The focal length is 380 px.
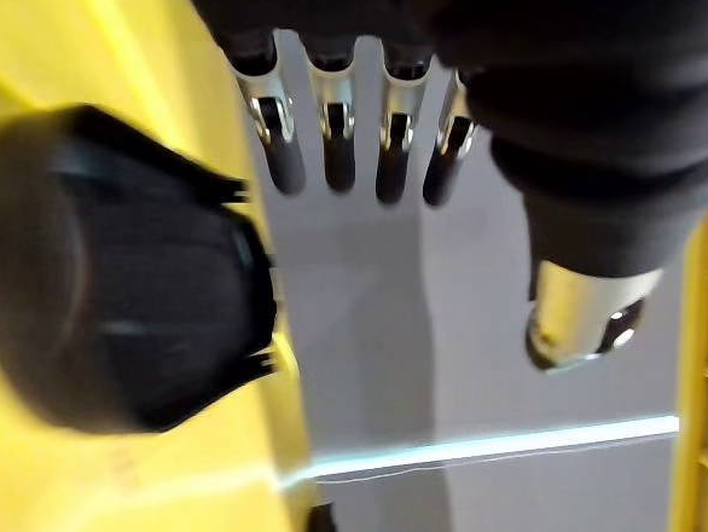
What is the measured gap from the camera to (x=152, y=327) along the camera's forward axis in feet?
0.404

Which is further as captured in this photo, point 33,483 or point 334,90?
point 334,90

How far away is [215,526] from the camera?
160 mm

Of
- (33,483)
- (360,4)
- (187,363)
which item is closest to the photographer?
(360,4)

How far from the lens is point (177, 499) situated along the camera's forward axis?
13.6 cm

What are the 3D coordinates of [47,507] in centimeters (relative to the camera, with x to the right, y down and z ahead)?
(-8.3, 6.6, 10.0)

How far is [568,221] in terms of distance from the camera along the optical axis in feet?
0.203

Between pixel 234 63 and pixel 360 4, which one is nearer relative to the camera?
pixel 360 4

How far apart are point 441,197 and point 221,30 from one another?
14.5cm

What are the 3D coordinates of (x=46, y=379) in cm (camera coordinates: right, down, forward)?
(-8.3, 3.1, 10.3)

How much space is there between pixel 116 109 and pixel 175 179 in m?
0.027

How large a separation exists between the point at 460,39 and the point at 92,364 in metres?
0.119

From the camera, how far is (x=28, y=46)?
0.366 feet

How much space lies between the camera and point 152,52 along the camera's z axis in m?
0.165

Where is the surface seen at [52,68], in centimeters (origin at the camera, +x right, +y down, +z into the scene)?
(-8.7, -5.7, 11.5)

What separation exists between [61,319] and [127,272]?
22 millimetres

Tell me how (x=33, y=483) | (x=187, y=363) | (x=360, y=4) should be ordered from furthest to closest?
(x=187, y=363) > (x=33, y=483) > (x=360, y=4)

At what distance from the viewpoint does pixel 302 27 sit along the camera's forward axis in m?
0.077

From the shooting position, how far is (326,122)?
0.500 feet

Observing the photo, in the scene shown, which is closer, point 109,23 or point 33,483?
point 33,483

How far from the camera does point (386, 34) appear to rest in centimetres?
7.3

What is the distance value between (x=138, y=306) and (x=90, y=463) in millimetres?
47

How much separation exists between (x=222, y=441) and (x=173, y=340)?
7.6cm
